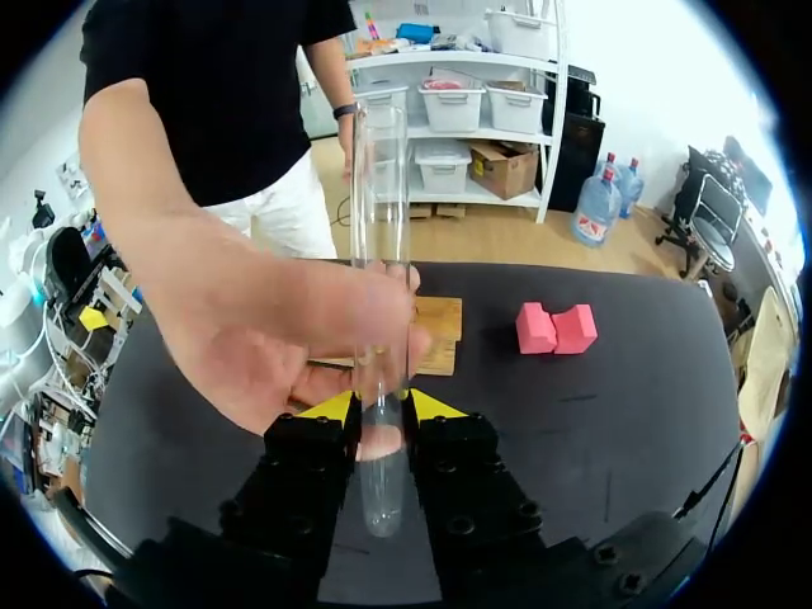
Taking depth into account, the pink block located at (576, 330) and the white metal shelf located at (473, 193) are 1395 millimetres apart.
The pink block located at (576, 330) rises 40 millimetres from the table.
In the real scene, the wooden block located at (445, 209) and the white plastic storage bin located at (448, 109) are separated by 664 millimetres, point to point.
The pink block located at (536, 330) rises 37 millimetres from the table.
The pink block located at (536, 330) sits 236 millimetres from the camera.
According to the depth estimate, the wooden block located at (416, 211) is 1606 millimetres from the camera.
